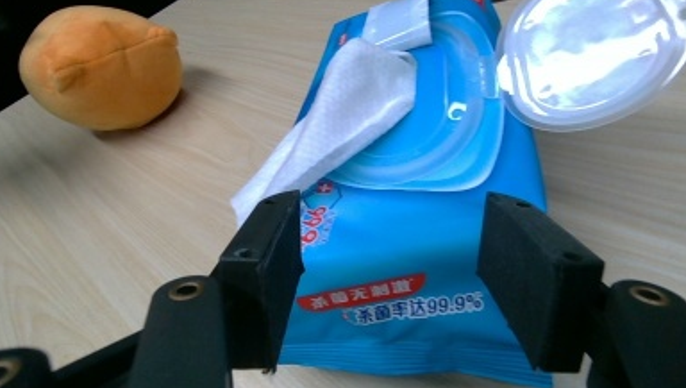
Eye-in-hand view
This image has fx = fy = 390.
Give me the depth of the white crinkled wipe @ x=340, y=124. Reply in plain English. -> As far as I can tell, the white crinkled wipe @ x=340, y=124 is 171 millimeters from the camera.
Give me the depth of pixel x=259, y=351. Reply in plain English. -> As far as I can tell, pixel x=259, y=351 is 76 millimeters from the camera.
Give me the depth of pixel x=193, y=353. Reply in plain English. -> As far as I can tell, pixel x=193, y=353 is 55 millimeters from the camera.
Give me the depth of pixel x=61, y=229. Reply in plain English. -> As far as I can tell, pixel x=61, y=229 is 317 millimeters from the camera.
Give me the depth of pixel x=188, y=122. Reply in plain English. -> As far as I can tell, pixel x=188, y=122 is 372 millimeters from the camera.
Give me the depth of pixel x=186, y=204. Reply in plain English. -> As far as I can tell, pixel x=186, y=204 is 290 millimeters from the camera.
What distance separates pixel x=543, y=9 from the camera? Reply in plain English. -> Pixel x=543, y=9 appears at a camera distance of 168 millimeters.
